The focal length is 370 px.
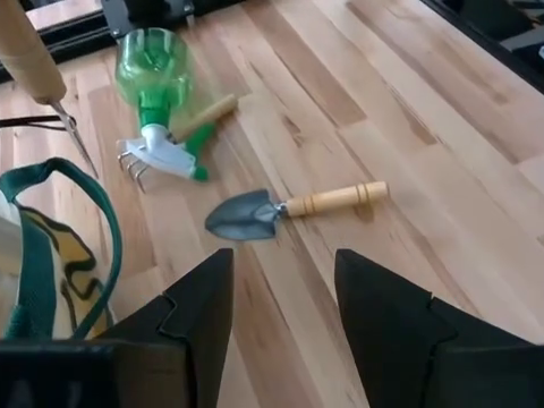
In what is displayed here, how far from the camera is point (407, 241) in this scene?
1.092 feet

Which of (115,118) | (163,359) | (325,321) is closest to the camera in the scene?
(163,359)

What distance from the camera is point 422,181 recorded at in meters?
0.366

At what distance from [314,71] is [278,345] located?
1.087 feet

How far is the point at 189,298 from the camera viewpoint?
72 mm

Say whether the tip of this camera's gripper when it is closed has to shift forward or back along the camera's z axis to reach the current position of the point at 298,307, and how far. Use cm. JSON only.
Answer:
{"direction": "forward", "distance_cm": 19.9}

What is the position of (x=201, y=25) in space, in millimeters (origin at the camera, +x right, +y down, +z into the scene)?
(-106, -266, 543)

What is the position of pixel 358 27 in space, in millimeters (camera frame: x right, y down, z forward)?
(119, -242, 510)

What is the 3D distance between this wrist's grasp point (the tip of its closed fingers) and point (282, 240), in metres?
0.233

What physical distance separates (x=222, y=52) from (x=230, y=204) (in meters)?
0.255

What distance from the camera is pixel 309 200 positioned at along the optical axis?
34.6 centimetres

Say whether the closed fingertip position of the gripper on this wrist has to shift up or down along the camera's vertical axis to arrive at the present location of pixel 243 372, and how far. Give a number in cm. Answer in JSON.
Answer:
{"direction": "down", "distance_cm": 11.1}

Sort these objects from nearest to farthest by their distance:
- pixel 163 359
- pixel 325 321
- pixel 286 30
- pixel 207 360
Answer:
pixel 163 359
pixel 207 360
pixel 325 321
pixel 286 30

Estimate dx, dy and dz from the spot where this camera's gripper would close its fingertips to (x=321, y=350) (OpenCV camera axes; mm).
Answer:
(33, 95, 179)

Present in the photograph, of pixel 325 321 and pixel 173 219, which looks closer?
pixel 325 321

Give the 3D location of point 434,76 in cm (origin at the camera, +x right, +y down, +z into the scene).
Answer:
(19.4, -15.2, 44.5)

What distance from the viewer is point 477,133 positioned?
15.49 inches

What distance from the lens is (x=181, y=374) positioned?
5.0 cm

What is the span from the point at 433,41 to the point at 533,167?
8.44 inches

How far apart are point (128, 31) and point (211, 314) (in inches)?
21.43

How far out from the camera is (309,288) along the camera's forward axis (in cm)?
31.7

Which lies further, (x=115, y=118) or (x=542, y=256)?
(x=115, y=118)

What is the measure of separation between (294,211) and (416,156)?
0.471ft

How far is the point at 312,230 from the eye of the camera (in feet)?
1.136

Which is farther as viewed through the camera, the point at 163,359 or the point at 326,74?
the point at 326,74

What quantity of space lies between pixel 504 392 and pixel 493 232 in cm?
33.2

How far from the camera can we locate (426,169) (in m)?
0.373
